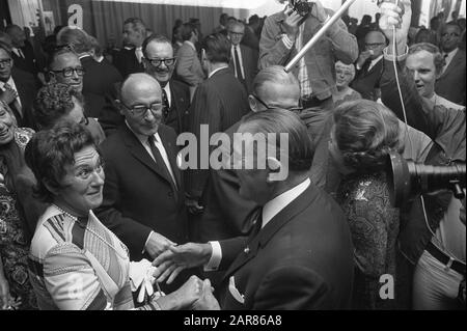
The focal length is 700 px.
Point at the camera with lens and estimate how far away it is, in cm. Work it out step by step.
Pixel: (422, 178)
Endpoints: (389, 178), (465, 180)
Apparent size = sqrt((465 - 389)^2 + (180 - 178)^2) = 76 px
Physical size: about 26.7 cm
Depth = focal length * physical size / apparent size = 700 * 26.7 / 76 = 245.9 cm
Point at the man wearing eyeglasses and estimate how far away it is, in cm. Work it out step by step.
Pixel: (144, 175)
Endpoints: (136, 74), (163, 290)
Apparent size = sqrt((163 - 136)^2 + (290 - 74)^2) = 218 px
Physical size: about 97.2 cm
Depth = focal length * physical size / apparent size = 700 * 97.2 / 218 = 312.1 cm
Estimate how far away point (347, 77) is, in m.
3.230
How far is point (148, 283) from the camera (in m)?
2.690
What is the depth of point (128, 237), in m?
2.984
